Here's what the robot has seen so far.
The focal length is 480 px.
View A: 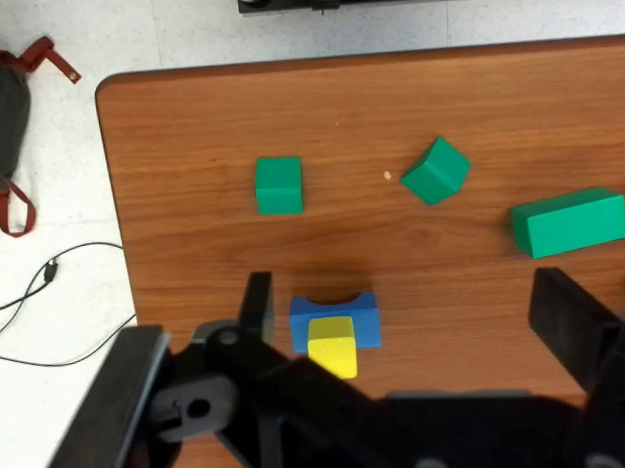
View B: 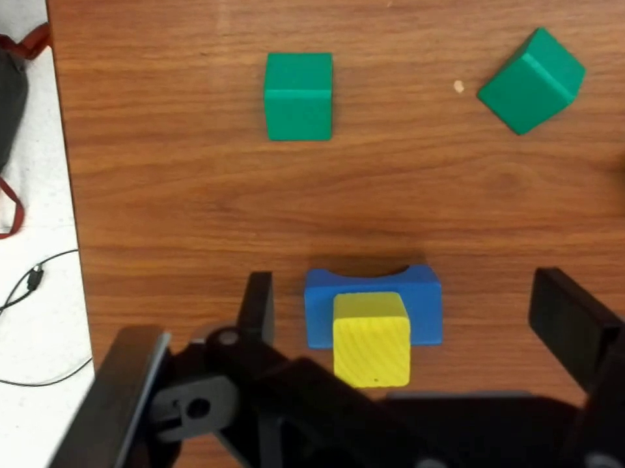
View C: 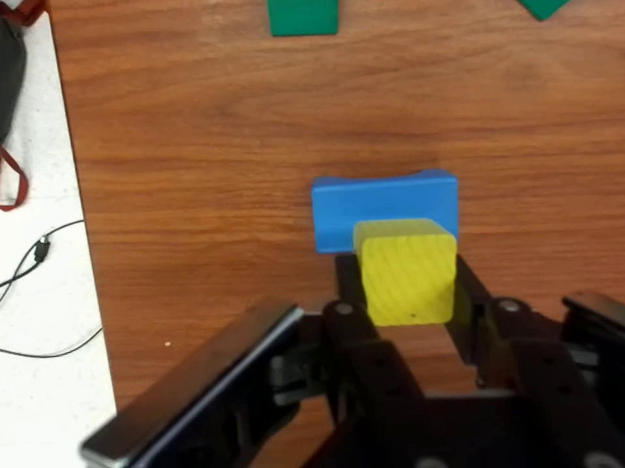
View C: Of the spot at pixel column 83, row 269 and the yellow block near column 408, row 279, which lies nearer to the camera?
The yellow block near column 408, row 279
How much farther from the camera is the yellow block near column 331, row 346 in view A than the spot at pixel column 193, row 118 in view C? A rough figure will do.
7 cm
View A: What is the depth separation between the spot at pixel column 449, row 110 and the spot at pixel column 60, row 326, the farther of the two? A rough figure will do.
~88 cm
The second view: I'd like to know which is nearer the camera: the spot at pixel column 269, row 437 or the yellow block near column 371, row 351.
The spot at pixel column 269, row 437
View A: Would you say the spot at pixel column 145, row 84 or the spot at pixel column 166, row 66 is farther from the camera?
The spot at pixel column 166, row 66
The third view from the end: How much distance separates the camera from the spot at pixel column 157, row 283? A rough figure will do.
~35 cm
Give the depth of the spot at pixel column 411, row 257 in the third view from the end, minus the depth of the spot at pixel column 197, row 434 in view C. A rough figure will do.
25 cm
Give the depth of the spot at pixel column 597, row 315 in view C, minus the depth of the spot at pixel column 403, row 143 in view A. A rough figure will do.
-20 cm
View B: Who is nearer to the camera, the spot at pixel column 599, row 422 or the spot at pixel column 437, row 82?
The spot at pixel column 599, row 422
